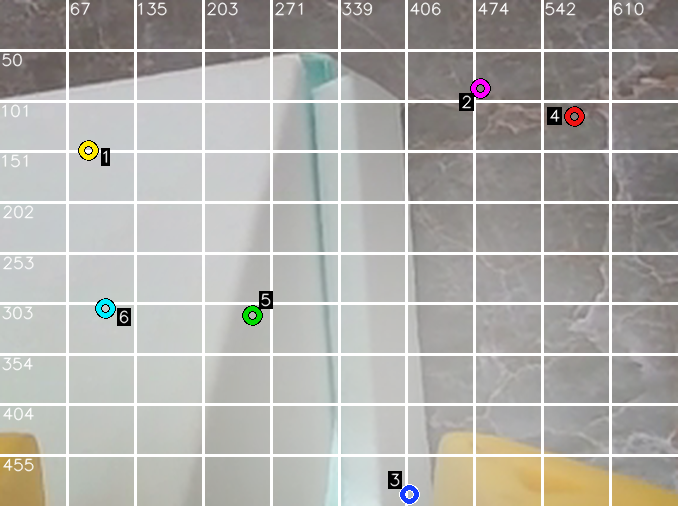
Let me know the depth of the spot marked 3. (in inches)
6 inches

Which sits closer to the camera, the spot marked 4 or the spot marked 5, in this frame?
The spot marked 5

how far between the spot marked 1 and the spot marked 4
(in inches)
3 inches

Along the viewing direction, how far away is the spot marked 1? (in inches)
6 inches

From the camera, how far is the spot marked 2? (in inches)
7 inches

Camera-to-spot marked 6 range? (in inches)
5 inches

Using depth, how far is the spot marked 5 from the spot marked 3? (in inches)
2 inches

